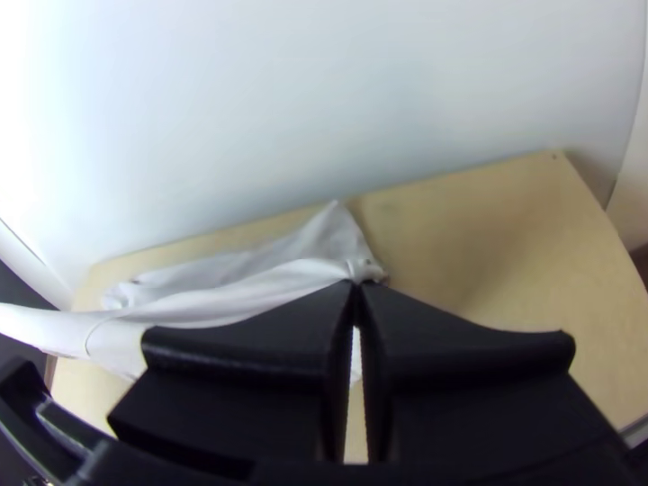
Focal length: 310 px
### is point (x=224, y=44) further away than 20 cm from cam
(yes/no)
yes

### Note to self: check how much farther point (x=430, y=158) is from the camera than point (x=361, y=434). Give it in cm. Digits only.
19.2

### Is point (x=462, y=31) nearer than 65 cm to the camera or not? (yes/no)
yes

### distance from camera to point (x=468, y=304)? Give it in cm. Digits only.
32.7

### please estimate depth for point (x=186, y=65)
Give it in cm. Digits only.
34.6

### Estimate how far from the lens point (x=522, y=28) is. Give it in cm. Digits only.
28.2

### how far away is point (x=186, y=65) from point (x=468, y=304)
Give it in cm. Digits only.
47.9

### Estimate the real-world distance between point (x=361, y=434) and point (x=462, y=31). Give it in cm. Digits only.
49.5

